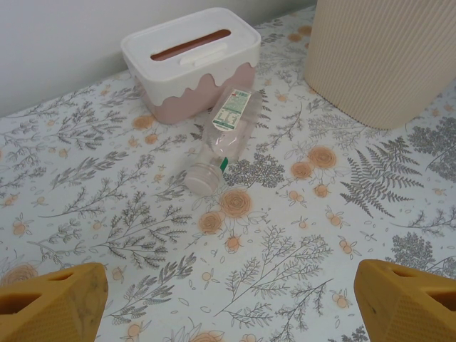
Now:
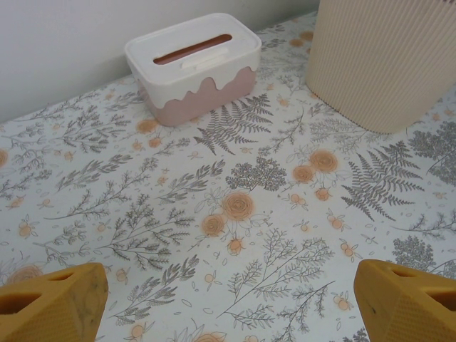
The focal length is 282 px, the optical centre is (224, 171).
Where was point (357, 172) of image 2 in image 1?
[356, 168]
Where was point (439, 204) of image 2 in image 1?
[439, 201]
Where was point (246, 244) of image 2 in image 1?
[244, 242]
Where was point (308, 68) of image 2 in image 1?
[307, 63]
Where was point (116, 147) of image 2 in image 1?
[112, 143]
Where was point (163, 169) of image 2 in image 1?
[159, 166]
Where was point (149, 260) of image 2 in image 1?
[145, 258]
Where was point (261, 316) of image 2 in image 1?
[259, 314]
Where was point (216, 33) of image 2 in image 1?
[215, 29]
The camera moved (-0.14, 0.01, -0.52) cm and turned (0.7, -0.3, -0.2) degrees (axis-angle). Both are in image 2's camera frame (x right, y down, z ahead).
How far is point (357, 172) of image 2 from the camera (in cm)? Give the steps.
In image 1: (356, 168)
Lens distortion: small
Corrected for the turn = (356, 168) rotated by (-0.7, 0.3, 0.2) degrees = (358, 172)
Shift in x = 358 - 357 = 1 px, too small to triangulate
Depth ~ 40.2 cm
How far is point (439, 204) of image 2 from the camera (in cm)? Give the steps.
In image 1: (439, 201)
Lens distortion: small
Corrected for the turn = (439, 201) rotated by (-0.7, 0.3, 0.2) degrees = (442, 205)
Shift in x = 442 - 439 = 3 px, too small to triangulate
Depth ~ 37.5 cm
